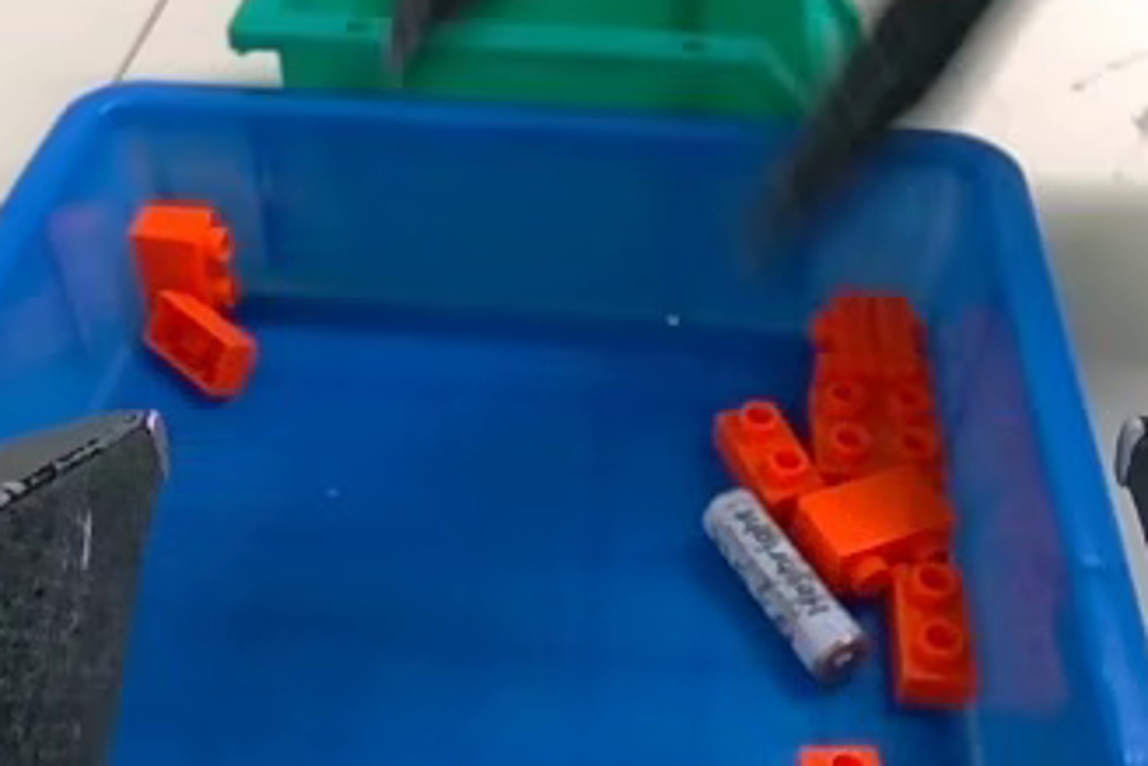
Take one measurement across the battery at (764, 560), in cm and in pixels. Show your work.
True size ~ 4.7 cm
Edge pixels: (715, 498), (850, 668)
Apparent size = sqrt((850 - 715)**2 + (668 - 498)**2) = 217 px
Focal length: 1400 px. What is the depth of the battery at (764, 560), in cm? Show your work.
Depth = focal length * true size / apparent size = 1400 * 4.7 / 217 = 30.3 cm
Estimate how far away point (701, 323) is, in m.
0.369
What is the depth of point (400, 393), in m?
0.352
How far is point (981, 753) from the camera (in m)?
0.263
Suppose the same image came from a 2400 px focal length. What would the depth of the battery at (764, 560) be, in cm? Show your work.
Depth = focal length * true size / apparent size = 2400 * 4.7 / 217 = 52.0 cm
